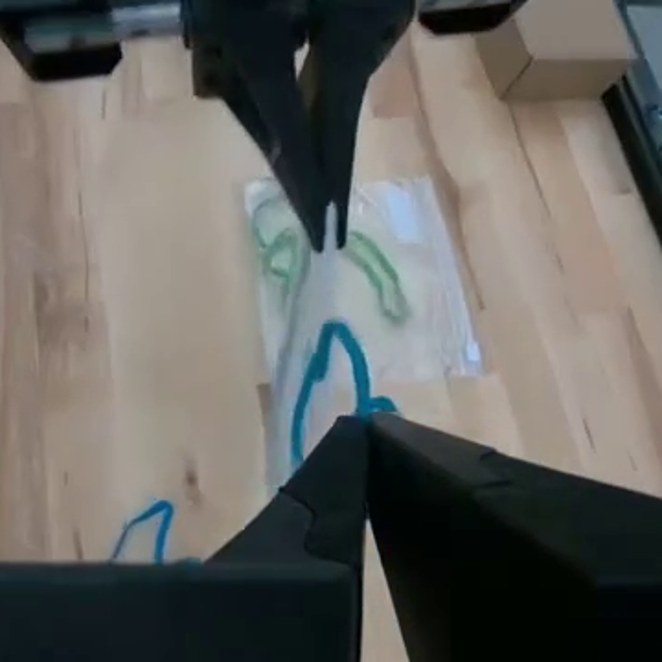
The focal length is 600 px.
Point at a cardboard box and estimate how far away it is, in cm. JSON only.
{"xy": [558, 54], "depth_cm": 48.2}
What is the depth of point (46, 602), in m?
0.036
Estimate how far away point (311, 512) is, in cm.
6.9
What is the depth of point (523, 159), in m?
0.502
